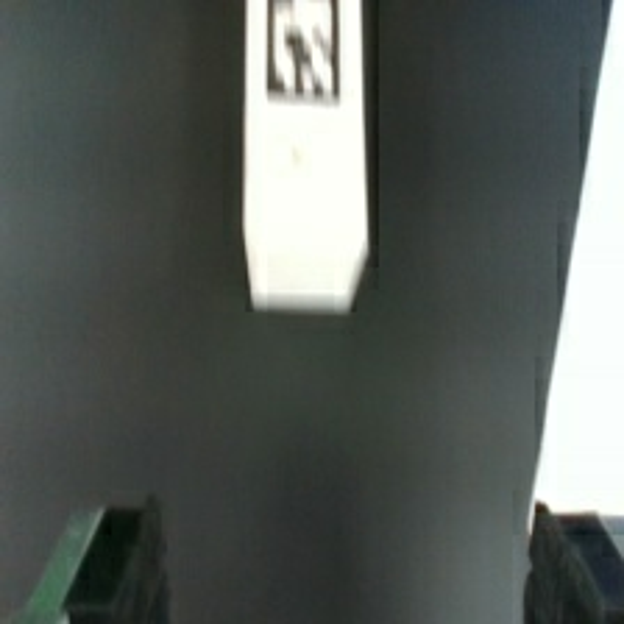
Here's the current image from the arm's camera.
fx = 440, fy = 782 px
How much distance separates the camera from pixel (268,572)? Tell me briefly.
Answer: The z-distance from the camera to pixel (268,572) is 4.9 inches.
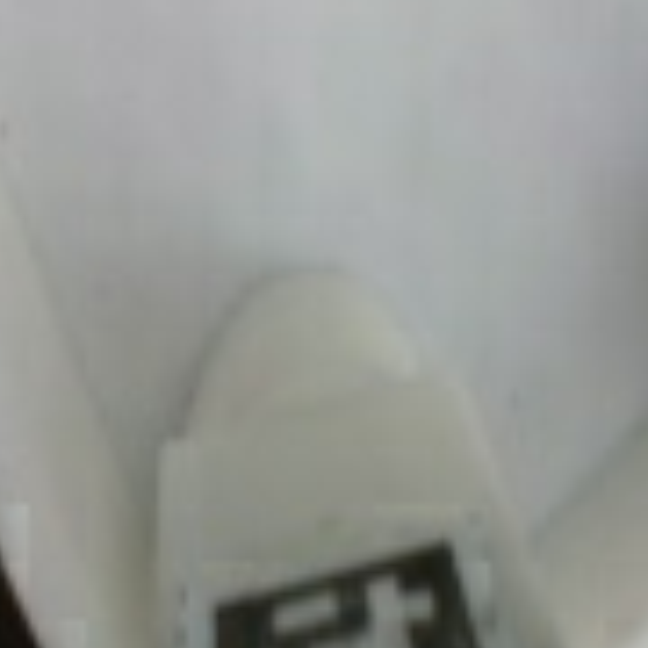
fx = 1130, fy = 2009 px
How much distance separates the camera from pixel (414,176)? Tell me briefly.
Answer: The z-distance from the camera to pixel (414,176) is 5.6 inches.
